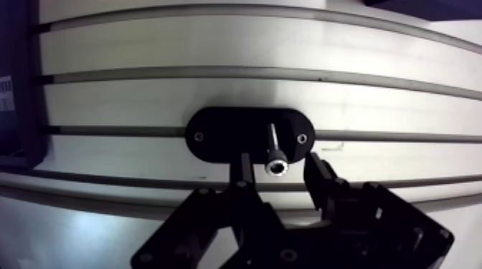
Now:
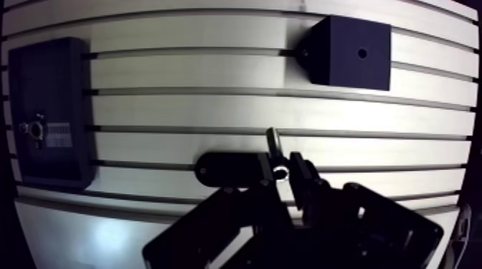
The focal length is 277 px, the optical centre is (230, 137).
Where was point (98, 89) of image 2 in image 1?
[50, 25]
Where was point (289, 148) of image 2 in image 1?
[333, 102]
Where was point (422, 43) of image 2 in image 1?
out of view
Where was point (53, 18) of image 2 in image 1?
out of view
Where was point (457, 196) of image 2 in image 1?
out of view
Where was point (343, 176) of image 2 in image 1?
[403, 146]
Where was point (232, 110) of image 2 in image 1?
[245, 39]
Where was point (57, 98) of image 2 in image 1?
out of view
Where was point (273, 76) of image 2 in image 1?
out of view
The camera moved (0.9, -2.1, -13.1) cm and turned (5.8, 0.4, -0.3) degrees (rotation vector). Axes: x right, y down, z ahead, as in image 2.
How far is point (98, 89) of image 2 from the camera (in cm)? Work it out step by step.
Same point in image 1: (50, 25)
Lens distortion: too large to triangulate
Depth ≈ 34.5 cm
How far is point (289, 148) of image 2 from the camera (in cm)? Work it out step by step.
Same point in image 1: (333, 102)
Lens distortion: too large to triangulate
Depth ≈ 35.0 cm
